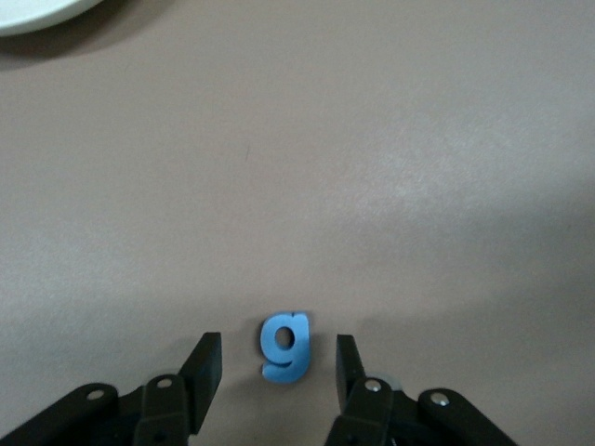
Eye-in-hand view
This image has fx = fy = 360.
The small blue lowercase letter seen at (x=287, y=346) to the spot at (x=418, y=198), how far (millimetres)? Best guess: 103 mm.
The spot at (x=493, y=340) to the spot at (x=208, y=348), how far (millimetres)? Best guess: 145 mm.
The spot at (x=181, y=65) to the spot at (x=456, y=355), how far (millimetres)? Best guess: 210 mm.
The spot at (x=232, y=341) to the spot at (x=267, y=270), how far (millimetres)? Best guess: 39 mm.
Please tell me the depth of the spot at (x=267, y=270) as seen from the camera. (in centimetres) Its depth is about 18.5 cm.
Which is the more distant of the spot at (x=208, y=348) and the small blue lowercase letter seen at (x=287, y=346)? I think the small blue lowercase letter seen at (x=287, y=346).
